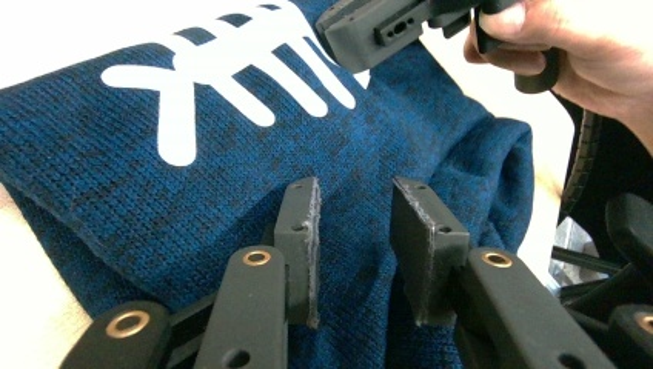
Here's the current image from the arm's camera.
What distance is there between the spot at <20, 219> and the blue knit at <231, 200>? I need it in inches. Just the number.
2.5
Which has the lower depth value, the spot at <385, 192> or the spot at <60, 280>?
spot at <60, 280>
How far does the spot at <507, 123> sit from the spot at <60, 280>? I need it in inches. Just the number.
8.7
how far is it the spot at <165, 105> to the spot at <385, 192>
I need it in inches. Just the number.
3.5
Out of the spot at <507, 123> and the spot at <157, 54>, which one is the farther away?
spot at <507, 123>
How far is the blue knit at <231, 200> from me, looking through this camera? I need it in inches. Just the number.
3.5
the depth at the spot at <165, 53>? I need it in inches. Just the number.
3.6
